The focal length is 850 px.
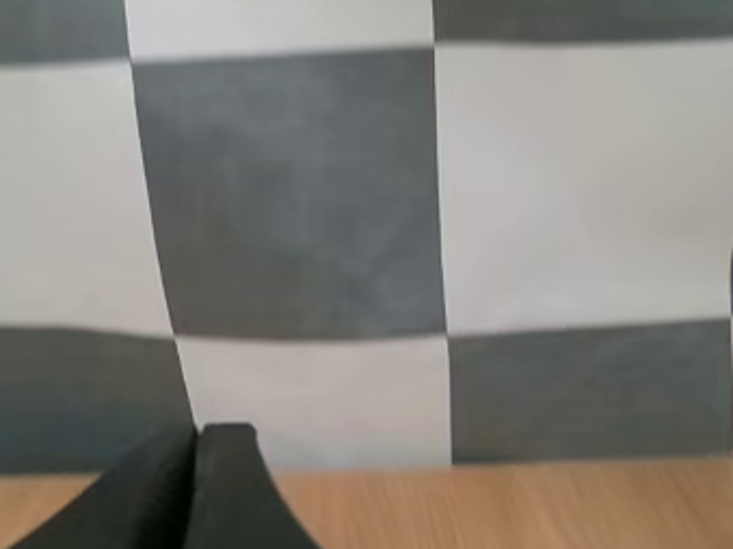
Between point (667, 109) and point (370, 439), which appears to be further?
point (370, 439)

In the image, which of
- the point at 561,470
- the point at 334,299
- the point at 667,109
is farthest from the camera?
the point at 561,470

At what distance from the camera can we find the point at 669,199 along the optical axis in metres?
0.450

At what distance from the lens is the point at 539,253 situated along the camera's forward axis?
0.464 meters

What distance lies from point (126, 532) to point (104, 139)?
0.398 meters

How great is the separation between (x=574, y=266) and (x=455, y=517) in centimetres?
19.6

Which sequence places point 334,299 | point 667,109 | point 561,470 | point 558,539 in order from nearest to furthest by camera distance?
point 667,109 < point 334,299 < point 558,539 < point 561,470

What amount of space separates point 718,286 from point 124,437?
1.169 feet

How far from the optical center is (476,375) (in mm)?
493

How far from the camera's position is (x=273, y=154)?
0.454 meters

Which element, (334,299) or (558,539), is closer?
(334,299)

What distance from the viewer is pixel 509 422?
1.662 feet

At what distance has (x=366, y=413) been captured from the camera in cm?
50.4

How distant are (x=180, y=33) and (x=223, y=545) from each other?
39.3cm

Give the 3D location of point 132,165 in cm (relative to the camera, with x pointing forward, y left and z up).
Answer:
(45.8, 12.9, 6.0)

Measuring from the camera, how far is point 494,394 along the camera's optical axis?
499 millimetres

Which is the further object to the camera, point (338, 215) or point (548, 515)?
point (548, 515)

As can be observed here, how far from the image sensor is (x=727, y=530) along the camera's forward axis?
0.532 meters

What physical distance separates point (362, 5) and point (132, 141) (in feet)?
0.469

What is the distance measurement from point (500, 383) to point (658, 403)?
0.092m

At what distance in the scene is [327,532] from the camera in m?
0.547

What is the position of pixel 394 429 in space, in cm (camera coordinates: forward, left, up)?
(50.7, -1.6, -9.3)

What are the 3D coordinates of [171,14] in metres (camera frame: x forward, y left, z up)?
(0.435, 0.102, 0.136)
